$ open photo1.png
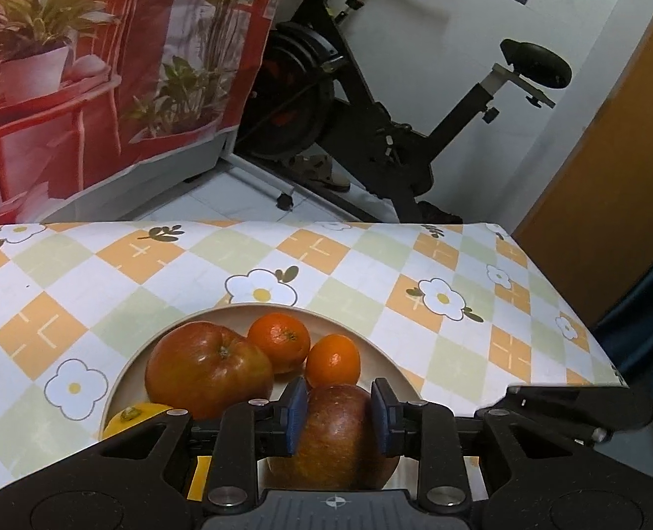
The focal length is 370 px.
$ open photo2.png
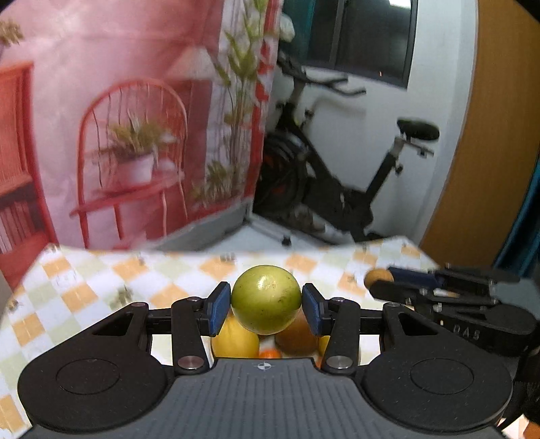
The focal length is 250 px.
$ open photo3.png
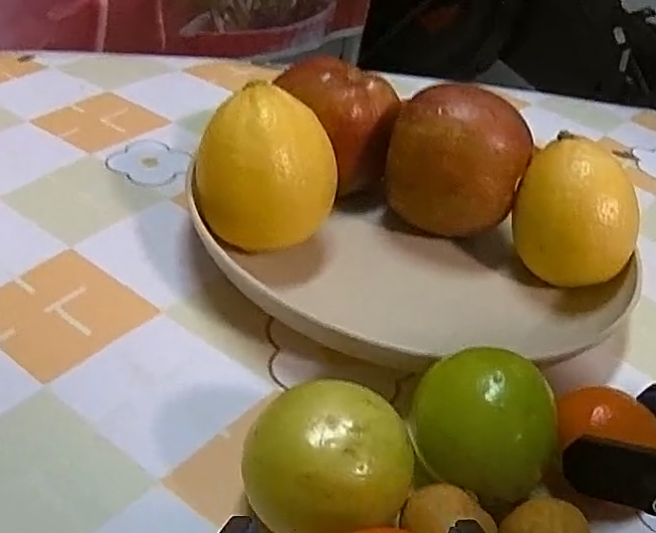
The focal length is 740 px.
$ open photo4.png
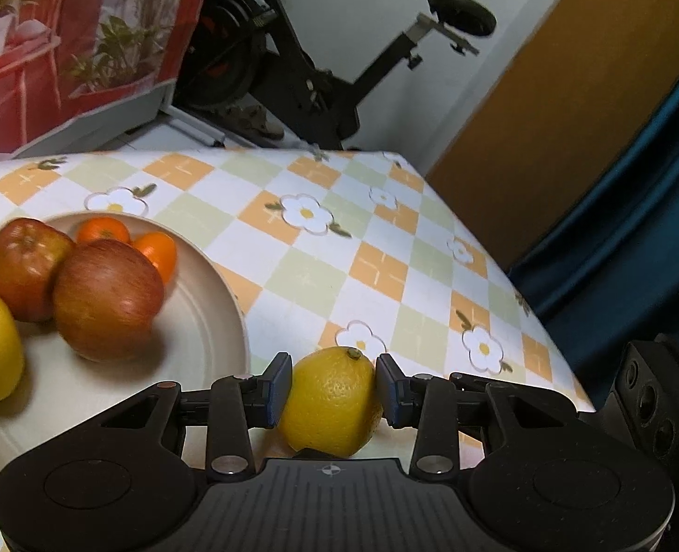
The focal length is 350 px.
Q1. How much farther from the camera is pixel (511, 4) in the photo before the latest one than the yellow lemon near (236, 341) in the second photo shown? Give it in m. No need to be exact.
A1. 1.05 metres

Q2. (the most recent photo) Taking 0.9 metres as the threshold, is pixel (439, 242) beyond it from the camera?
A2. no

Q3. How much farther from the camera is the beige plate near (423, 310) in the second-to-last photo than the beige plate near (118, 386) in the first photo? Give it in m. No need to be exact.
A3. 0.13 metres

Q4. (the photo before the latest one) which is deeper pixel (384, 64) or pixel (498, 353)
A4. pixel (384, 64)

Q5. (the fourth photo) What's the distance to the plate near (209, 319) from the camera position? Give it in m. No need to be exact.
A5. 0.22 metres

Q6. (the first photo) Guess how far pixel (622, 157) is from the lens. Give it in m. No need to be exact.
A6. 0.57 metres

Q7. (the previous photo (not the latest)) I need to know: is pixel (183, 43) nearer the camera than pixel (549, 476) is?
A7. no

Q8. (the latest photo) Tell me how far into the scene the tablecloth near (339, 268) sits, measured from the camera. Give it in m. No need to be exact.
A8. 0.31 metres

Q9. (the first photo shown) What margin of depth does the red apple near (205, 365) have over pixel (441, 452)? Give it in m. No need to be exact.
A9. 0.09 metres

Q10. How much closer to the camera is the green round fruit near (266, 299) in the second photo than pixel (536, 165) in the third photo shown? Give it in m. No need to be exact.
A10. 0.16 metres

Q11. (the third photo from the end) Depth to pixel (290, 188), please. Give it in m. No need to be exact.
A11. 1.39 metres

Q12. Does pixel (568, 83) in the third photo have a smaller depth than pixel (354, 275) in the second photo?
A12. no

